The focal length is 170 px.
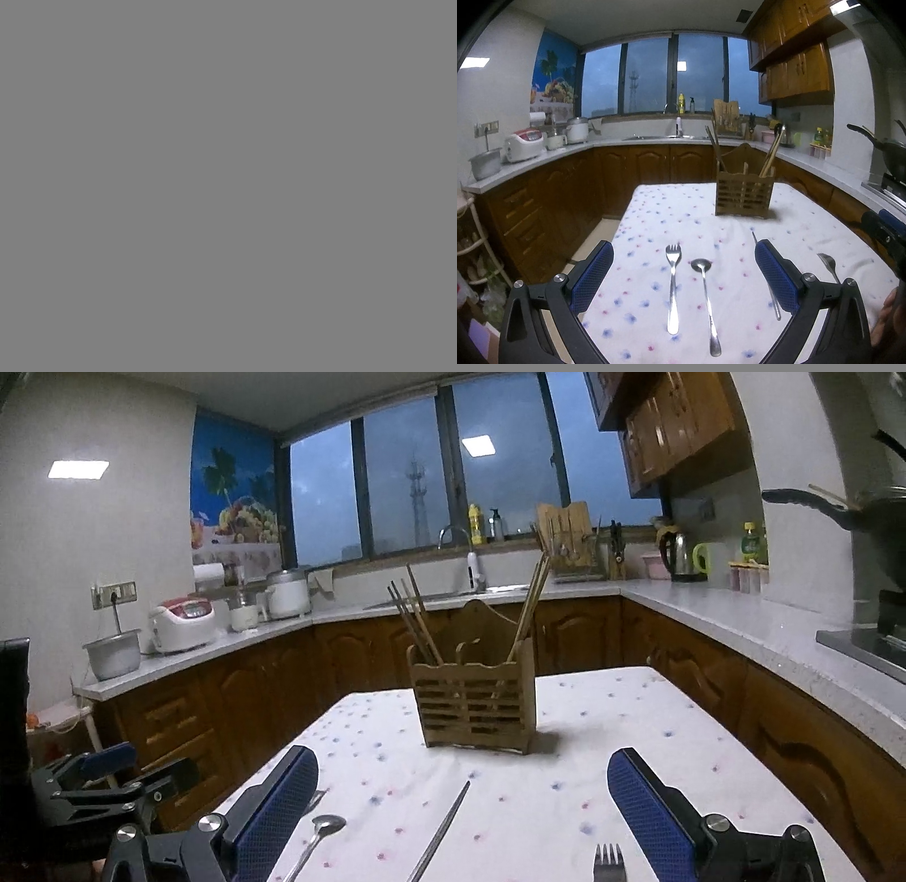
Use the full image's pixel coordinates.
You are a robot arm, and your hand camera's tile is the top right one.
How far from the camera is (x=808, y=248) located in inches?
12.79

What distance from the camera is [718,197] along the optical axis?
0.478 m

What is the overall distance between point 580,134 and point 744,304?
1839 millimetres

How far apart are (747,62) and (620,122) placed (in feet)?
5.463

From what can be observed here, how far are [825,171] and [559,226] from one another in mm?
1589

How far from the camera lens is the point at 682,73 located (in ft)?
5.457

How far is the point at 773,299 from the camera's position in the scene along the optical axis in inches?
8.22

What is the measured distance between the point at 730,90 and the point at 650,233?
1936mm

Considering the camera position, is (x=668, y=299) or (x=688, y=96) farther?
(x=688, y=96)

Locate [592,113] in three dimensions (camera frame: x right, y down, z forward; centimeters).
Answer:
(-112.9, -94.1, 184.7)

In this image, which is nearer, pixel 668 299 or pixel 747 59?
pixel 668 299

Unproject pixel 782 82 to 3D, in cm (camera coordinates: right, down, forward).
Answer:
(89.2, -96.9, 120.9)

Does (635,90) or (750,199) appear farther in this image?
(635,90)

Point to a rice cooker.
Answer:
[523,145]

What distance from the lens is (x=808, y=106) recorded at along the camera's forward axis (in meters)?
1.195

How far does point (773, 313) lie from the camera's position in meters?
0.183

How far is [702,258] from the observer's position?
319 millimetres

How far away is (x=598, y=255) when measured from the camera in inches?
3.24
